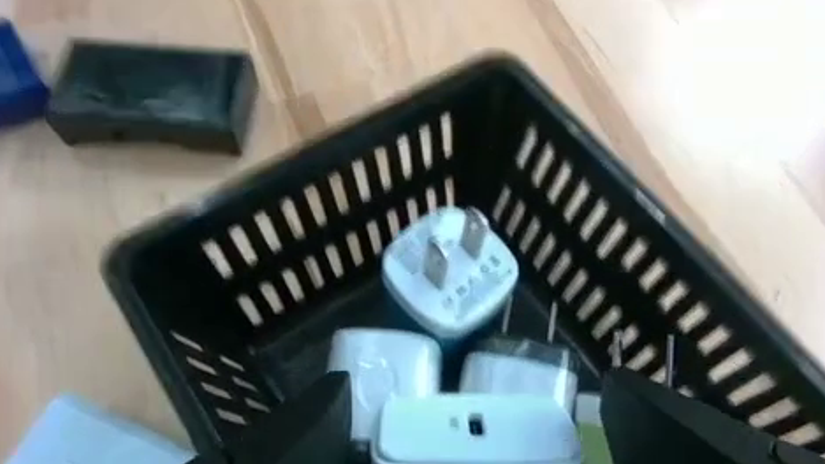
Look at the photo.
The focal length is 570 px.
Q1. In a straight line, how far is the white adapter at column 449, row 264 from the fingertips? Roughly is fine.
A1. About 4 centimeters.

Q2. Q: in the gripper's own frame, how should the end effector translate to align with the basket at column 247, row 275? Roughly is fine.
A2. The offset is 6 centimeters left and 1 centimeter up.

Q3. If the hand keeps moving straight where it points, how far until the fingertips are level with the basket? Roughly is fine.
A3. Around 4 centimeters forward.

